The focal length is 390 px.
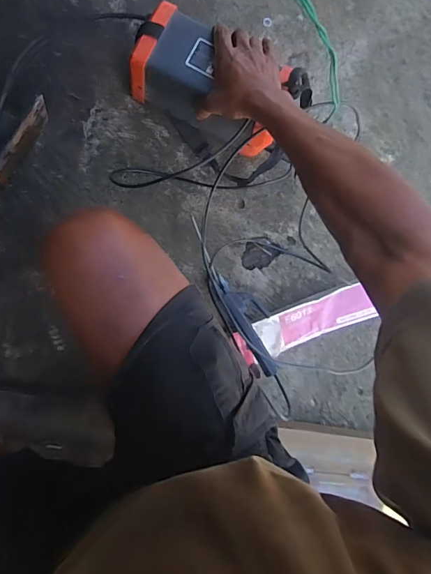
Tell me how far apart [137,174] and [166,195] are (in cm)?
6.4

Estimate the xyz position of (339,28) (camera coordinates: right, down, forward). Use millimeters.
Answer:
(237, -500, 706)

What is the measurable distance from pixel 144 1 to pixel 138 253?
522 millimetres

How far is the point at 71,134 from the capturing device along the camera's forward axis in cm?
61.1

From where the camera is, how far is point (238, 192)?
2.364 ft

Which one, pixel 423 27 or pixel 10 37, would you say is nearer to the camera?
pixel 10 37

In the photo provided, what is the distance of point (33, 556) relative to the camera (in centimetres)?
45.2

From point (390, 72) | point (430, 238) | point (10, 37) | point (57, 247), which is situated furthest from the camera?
point (390, 72)

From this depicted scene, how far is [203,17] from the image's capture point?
64.6cm

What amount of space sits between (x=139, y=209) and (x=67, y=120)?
0.658 ft

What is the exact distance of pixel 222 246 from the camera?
73.0 centimetres

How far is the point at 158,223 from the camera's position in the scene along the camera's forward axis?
68.3 centimetres

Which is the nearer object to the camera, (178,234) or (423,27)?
(178,234)

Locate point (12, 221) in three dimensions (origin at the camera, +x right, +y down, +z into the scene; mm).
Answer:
(-347, -114, 614)

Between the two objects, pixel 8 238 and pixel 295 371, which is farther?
pixel 295 371

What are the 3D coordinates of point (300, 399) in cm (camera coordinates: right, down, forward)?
(15.8, 20.8, 86.8)

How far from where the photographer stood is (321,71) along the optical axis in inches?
28.48

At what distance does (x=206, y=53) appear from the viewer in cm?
49.6

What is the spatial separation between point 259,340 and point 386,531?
0.470m

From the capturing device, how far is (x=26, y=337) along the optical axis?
64.5 centimetres

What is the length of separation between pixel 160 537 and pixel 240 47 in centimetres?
51.9

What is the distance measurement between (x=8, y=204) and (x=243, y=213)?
42.1 centimetres

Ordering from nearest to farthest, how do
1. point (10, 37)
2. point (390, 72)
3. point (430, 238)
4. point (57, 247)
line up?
point (430, 238), point (57, 247), point (10, 37), point (390, 72)
